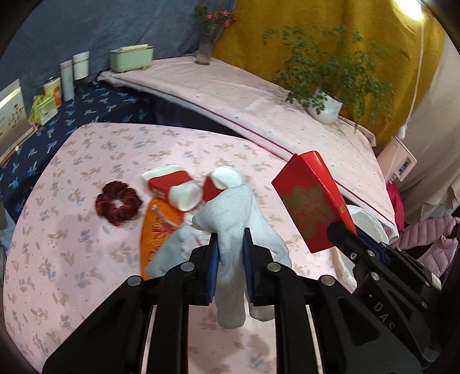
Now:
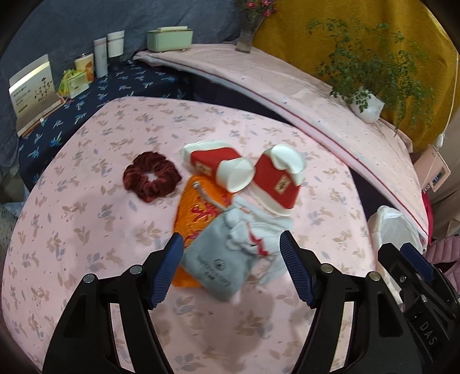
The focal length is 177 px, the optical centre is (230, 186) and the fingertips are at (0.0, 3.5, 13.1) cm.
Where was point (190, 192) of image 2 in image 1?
[150, 214]
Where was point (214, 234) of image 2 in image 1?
[171, 248]
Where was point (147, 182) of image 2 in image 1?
[115, 208]
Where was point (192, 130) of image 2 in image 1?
[150, 155]
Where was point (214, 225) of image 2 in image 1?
[169, 241]
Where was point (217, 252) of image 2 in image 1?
[174, 262]
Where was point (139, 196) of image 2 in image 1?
[109, 221]
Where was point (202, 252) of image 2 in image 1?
[162, 263]
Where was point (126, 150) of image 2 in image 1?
[95, 179]
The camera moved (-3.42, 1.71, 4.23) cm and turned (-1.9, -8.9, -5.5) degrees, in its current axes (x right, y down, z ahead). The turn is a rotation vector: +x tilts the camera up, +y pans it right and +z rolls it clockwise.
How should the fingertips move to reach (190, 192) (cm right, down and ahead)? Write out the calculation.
Match in image 1: (150, 214)
Lens distortion: too large to triangulate
Estimated depth ≈ 22.8 cm
Right of the camera ≈ -5.3 cm
Down from the camera ≈ 0.7 cm
Offset = (right, down, depth) − fingertips = (-5.3, 0.7, 22.8) − (0.0, 3.5, 13.1) = (-5.3, -2.8, 9.7) cm
Would closing now pinch that exact spot? no
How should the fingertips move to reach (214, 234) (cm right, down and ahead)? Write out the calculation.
Match in image 1: (171, 248)
Lens distortion: too large to triangulate
Estimated depth ≈ 18.8 cm
Right of the camera = (x − centre x) × depth ÷ focal length = (214 − 230) × 18.8 ÷ 177 = -1.7 cm
Down from the camera = (y − centre y) × depth ÷ focal length = (234 − 186) × 18.8 ÷ 177 = 5.1 cm
Offset = (right, down, depth) − fingertips = (-1.7, 5.1, 18.8) − (0.0, 3.5, 13.1) = (-1.7, 1.6, 5.7) cm
Would closing now pinch that exact spot? no
